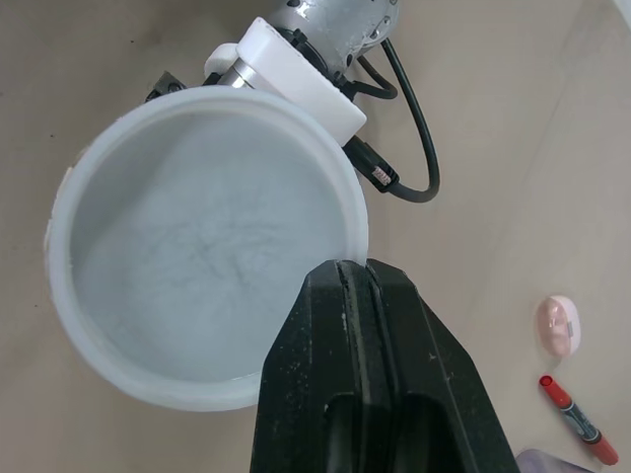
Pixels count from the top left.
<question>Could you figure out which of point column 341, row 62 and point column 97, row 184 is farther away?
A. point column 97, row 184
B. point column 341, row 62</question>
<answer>B</answer>
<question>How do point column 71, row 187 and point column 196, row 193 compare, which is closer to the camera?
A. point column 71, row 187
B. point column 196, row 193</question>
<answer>A</answer>
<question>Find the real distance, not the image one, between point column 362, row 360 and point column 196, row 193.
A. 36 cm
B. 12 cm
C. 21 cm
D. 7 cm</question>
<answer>D</answer>
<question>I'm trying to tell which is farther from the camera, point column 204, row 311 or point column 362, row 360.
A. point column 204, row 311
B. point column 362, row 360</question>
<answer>A</answer>
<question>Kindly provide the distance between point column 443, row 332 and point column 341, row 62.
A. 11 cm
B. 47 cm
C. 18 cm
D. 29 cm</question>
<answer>C</answer>
